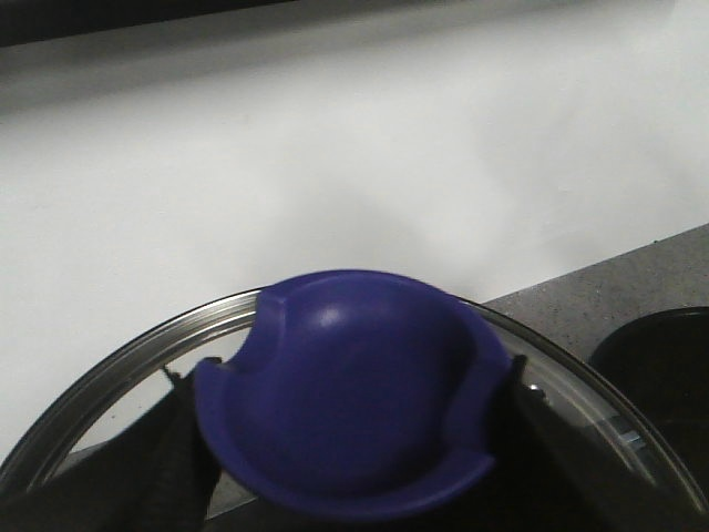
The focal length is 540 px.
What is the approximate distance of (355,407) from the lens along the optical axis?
111 mm

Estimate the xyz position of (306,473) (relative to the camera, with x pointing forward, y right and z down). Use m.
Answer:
(0.099, -0.009, 0.041)

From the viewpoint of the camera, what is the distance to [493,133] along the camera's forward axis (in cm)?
42.6

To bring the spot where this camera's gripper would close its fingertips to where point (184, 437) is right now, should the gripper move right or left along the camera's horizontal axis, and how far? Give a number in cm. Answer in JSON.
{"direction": "left", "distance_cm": 3.0}

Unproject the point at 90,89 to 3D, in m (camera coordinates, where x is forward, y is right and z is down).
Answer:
(0.300, -0.144, -0.084)

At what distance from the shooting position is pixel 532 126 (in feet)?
1.44

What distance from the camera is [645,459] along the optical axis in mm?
79

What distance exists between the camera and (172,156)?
335mm

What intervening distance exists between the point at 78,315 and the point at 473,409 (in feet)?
1.09

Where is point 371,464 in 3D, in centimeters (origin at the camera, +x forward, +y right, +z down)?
(10.1, 0.3, 4.1)

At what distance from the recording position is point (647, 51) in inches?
17.60

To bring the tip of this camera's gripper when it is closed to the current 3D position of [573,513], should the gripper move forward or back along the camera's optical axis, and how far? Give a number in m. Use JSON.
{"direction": "back", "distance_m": 0.030}

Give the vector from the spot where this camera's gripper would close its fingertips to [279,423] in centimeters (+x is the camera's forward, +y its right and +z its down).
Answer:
(-1.1, -1.4, 0.1)

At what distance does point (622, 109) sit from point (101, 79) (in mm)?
401

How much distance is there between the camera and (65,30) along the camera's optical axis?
0.769 feet

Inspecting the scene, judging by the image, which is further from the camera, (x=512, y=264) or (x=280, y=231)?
(x=512, y=264)

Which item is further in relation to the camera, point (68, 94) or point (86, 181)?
point (86, 181)

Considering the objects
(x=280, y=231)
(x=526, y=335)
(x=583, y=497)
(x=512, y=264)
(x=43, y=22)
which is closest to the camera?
(x=583, y=497)

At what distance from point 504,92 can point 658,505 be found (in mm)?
380

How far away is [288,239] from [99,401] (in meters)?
0.24

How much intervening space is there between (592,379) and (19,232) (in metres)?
0.31

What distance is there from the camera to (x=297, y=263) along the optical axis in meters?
0.41

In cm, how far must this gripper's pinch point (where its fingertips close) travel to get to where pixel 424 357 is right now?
1.8

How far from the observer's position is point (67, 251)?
339mm

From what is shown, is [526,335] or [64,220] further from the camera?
[64,220]

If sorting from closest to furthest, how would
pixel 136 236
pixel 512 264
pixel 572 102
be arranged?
pixel 136 236 → pixel 572 102 → pixel 512 264
